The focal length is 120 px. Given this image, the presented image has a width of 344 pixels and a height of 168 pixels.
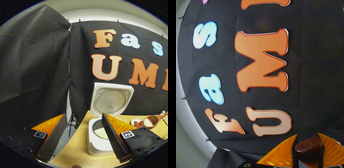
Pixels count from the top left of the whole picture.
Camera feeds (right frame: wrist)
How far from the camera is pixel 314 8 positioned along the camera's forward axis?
45.7 centimetres

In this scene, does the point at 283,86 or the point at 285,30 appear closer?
the point at 285,30

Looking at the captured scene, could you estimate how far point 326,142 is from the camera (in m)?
0.10

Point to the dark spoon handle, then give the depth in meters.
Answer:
(309, 145), 0.092 meters

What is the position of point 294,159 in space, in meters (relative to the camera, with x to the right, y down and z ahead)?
(0.022, 0.076, 0.082)

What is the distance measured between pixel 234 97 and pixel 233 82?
0.378 feet

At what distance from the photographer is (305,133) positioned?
77.9 centimetres

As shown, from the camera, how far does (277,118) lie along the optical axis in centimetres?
76.7

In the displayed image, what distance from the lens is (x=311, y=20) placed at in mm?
488

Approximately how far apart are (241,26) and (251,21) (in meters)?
0.06

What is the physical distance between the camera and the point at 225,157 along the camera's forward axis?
3.372 ft

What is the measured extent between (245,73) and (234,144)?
84.2 cm

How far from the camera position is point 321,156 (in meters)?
0.08

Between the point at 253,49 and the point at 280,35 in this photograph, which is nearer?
the point at 280,35

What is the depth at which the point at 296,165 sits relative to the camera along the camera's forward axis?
72mm

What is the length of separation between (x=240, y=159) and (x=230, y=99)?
0.74 m

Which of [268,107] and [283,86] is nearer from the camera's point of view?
[283,86]

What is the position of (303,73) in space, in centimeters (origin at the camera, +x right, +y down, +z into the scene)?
(23.3, -6.7, 59.7)
